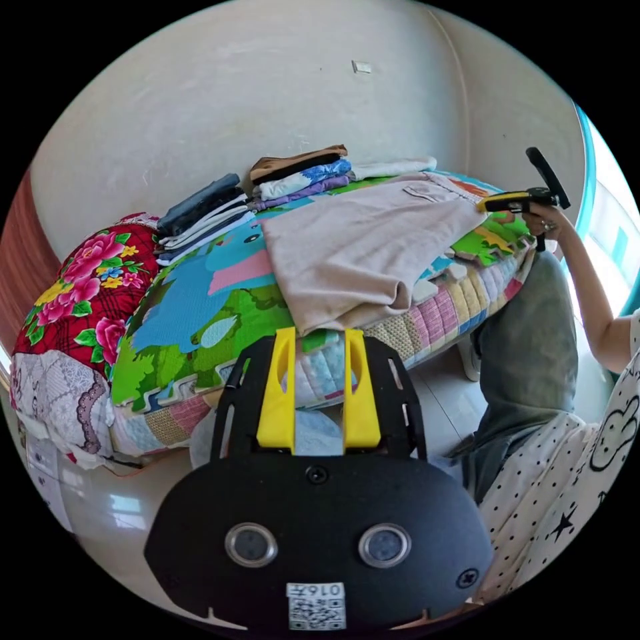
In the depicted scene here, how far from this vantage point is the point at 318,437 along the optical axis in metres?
0.185

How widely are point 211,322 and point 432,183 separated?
0.601m

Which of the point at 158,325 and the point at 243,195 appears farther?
the point at 243,195

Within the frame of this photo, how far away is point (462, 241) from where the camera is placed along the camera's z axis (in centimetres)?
24.8

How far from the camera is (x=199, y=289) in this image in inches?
12.91

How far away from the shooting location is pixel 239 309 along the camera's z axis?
0.260 meters

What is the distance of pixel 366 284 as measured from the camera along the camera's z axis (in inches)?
7.94

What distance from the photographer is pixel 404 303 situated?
192mm

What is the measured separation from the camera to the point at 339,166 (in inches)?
20.79

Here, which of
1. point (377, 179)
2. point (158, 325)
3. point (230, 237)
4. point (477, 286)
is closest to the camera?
point (477, 286)

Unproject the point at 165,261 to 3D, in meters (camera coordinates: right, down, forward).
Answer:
(-0.545, -0.220, 0.496)

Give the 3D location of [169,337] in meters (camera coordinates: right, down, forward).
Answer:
(-0.261, 0.021, 0.258)

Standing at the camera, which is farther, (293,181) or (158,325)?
(293,181)

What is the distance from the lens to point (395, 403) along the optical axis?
0.071 metres

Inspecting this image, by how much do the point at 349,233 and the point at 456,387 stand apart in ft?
2.405

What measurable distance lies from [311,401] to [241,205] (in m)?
0.615

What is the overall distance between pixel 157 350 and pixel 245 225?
46.2 cm

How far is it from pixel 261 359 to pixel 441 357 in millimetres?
859

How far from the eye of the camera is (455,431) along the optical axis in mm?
522

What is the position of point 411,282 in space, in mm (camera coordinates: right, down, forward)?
(112, -52, 212)

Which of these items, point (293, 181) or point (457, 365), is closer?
point (293, 181)

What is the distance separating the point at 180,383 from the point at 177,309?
0.177m

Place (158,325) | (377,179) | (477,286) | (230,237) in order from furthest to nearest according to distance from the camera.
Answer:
(377,179)
(230,237)
(158,325)
(477,286)
